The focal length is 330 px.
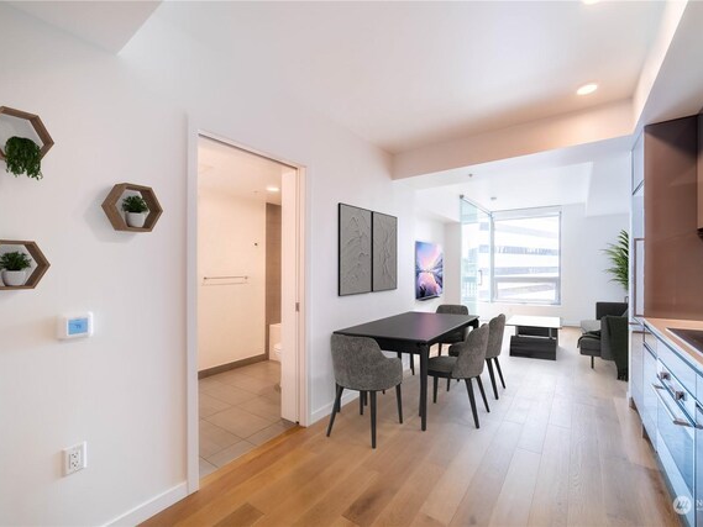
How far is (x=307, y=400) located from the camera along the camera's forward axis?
9.25ft

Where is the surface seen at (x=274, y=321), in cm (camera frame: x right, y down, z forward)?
(-115, 88, 511)

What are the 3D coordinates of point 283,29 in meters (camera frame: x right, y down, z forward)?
(-0.39, -1.37, 1.95)

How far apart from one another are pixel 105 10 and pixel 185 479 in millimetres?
2365

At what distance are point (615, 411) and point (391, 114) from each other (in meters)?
3.38

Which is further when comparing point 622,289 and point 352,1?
point 622,289

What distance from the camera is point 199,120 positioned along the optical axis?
2.06 m

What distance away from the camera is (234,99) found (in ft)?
7.42

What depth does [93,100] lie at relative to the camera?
5.38ft

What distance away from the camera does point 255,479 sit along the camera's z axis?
2.13m

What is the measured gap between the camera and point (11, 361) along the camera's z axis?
1429mm

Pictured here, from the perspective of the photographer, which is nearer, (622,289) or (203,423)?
(203,423)

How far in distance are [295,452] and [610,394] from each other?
3.19 metres

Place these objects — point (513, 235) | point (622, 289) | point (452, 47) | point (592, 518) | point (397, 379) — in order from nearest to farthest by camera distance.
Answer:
1. point (592, 518)
2. point (452, 47)
3. point (397, 379)
4. point (622, 289)
5. point (513, 235)

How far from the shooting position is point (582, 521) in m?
1.64

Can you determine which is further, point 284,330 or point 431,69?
point 284,330

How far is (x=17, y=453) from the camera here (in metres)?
1.43

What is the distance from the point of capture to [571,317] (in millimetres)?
7195

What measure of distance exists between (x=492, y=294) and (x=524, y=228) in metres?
1.79

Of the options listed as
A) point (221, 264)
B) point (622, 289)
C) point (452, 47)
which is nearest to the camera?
point (452, 47)

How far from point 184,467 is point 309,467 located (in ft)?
2.47

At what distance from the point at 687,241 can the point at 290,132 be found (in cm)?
307

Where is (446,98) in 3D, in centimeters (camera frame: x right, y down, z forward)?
(78, -135, 267)
